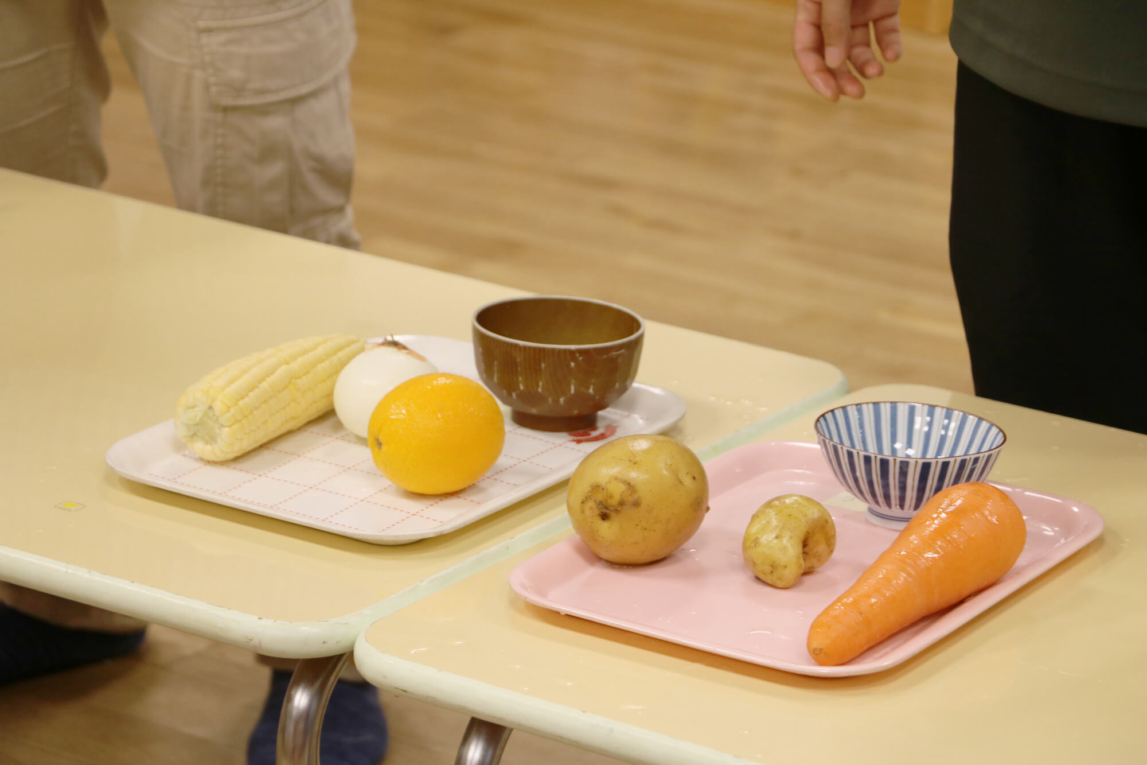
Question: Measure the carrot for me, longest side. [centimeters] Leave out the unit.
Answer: 15

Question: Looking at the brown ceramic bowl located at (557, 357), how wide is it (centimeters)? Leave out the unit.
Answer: 11

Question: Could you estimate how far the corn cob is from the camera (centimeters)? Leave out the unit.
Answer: 142

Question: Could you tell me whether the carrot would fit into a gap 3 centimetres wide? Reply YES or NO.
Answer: NO

